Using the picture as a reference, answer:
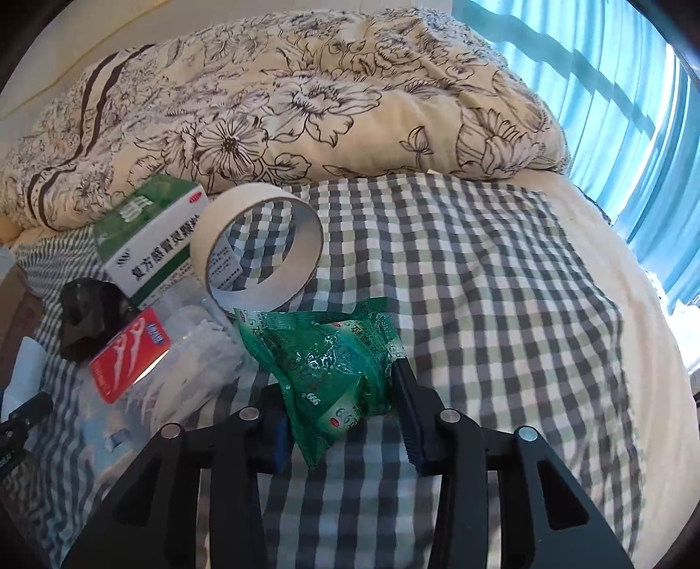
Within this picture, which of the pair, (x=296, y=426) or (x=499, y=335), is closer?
(x=296, y=426)

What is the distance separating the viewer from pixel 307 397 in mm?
96

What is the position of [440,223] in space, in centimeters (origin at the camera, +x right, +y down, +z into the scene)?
(7.4, -5.8, 20.7)

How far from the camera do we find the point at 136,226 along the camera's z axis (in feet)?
0.375

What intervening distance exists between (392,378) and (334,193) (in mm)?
184

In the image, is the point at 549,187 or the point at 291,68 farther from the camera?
the point at 291,68

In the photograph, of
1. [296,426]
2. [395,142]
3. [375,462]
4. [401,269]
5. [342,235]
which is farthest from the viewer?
[395,142]

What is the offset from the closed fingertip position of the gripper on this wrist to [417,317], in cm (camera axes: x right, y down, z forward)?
(4.1, -2.2, 3.5)

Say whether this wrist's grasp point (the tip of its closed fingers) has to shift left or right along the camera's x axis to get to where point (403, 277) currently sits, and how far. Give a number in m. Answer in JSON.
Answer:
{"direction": "right", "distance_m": 0.035}

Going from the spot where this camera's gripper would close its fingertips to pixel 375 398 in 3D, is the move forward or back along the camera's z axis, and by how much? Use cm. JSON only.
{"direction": "back", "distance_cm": 2.4}

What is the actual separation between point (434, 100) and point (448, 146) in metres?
0.055

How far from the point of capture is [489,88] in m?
0.204

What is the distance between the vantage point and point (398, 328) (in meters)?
0.160

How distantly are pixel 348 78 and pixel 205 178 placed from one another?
218 mm

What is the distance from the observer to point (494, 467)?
0.199ft

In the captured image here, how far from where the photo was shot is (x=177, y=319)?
0.104 metres

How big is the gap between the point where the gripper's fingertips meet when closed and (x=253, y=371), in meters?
0.058

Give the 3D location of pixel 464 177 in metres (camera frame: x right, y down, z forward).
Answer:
(0.122, -0.123, 0.249)

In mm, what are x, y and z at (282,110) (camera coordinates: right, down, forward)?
(-73, -198, 238)

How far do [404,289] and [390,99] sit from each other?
7.85 inches

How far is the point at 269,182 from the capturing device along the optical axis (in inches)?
10.04

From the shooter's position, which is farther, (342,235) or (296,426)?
(342,235)

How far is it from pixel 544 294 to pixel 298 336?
0.173m

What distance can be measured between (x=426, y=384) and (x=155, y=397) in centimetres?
13.7

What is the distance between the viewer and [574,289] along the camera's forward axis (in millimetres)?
160

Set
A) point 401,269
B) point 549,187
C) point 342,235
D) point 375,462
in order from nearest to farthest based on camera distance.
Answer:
point 375,462, point 401,269, point 342,235, point 549,187

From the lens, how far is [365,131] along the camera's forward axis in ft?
0.742
